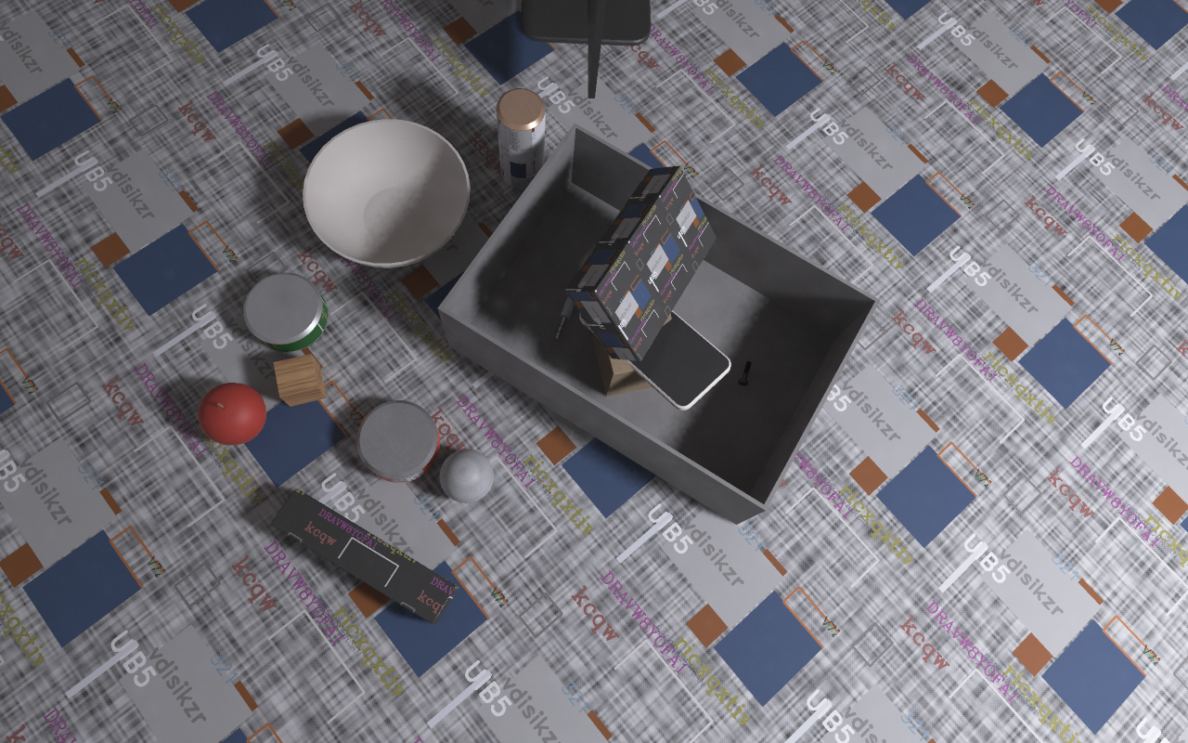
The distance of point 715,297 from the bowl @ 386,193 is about 16.3 inches.
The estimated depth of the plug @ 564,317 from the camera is 37.3 inches.
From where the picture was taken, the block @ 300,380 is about 34.4 inches away.
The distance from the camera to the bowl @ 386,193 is 38.8 inches.
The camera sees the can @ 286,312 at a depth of 35.5 inches.
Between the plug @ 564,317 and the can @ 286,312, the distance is 12.1 inches.
